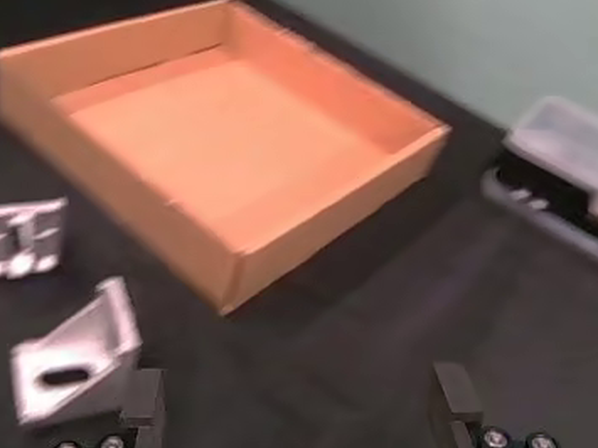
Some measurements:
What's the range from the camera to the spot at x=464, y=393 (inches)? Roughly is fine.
6 inches.
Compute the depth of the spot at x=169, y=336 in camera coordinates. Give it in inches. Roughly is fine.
12 inches.
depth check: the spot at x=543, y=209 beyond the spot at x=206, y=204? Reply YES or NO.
YES.
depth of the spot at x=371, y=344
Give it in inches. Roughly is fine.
13 inches.
